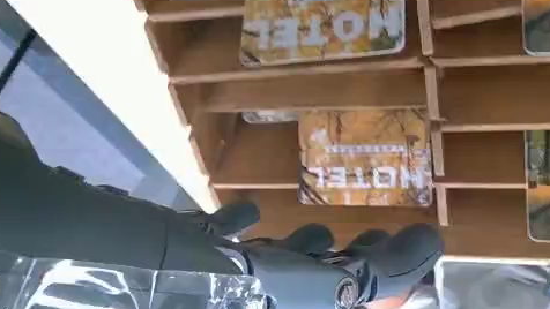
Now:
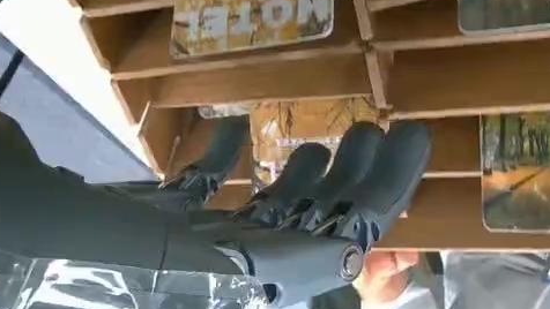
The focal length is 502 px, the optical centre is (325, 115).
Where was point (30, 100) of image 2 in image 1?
[28, 97]
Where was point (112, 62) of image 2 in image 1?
[171, 66]
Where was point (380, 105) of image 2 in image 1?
[433, 117]
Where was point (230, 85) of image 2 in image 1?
[284, 93]
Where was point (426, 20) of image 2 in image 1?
[485, 38]
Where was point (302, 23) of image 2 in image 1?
[373, 38]
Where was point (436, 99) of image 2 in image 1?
[487, 114]
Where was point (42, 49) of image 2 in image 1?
[73, 48]
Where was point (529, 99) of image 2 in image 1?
out of view
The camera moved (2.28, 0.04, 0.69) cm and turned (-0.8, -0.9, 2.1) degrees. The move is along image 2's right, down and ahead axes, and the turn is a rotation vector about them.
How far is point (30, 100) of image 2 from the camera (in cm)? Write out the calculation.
Match in image 1: (28, 97)
Lens distortion: small
Corrected for the turn = (28, 97) rotated by (0.8, 0.9, -2.1) degrees = (38, 101)
Parallax in x = 38 − 30 = 8 px, too small to triangulate
Depth by eye ≈ 165.7 cm
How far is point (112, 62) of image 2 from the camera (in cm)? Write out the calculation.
Match in image 1: (171, 66)
Lens distortion: small
Corrected for the turn = (171, 66) rotated by (0.8, 0.9, -2.1) degrees = (178, 65)
Parallax in x = 178 − 112 = 66 px
Pixels from centre = 178 − 325 = -147 px
Depth = (focal length × move right − pixels from centre × move ahead) ÷ parallax = (502 × 2.28 − (-147) × 0.69) ÷ 66 = (1144.56 − (-101.43)) ÷ 66 = 1245.99 ÷ 66 = 18.9 cm
